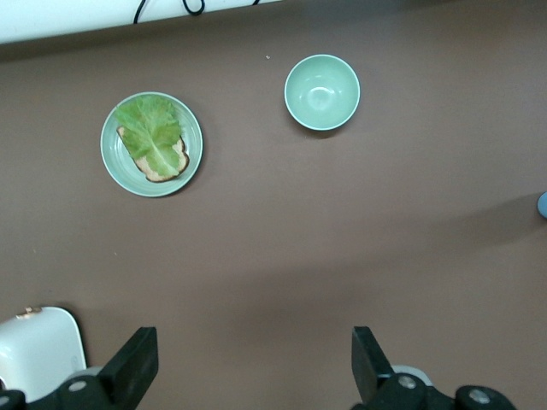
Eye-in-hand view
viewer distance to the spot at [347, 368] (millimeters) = 661
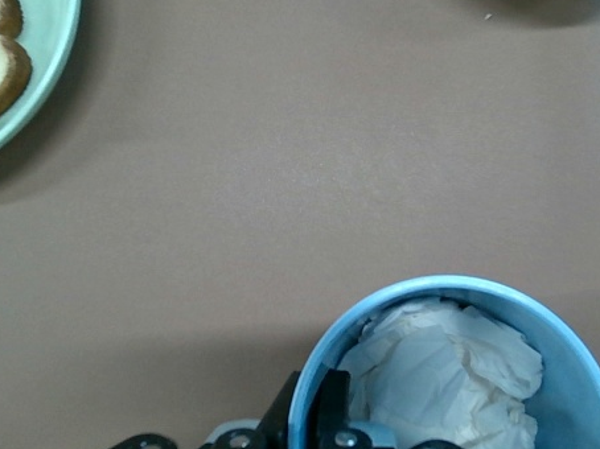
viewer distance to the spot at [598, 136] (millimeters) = 239
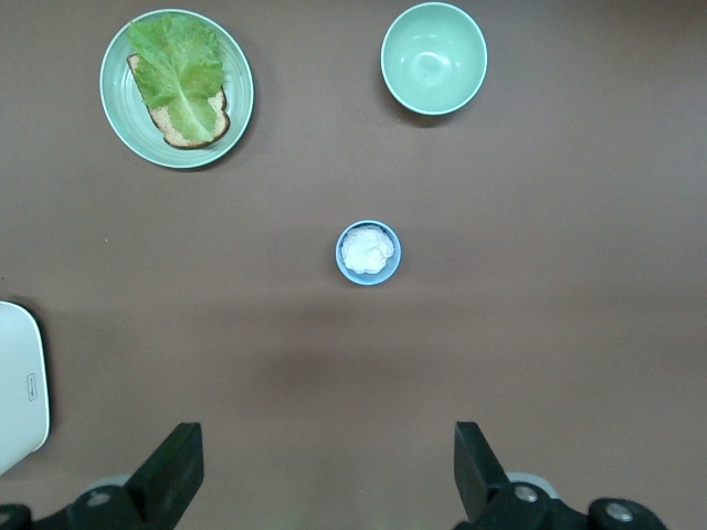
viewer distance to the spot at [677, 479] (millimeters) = 687
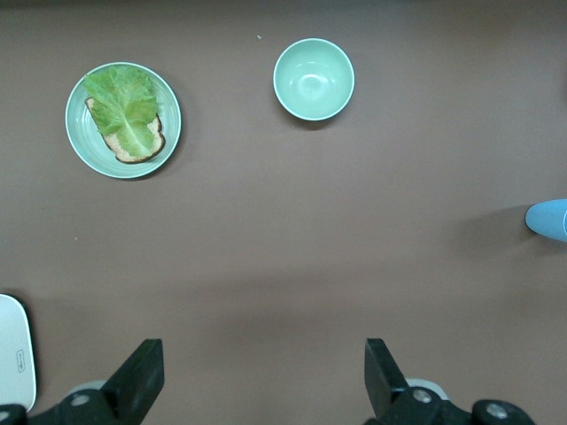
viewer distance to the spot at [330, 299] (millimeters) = 644
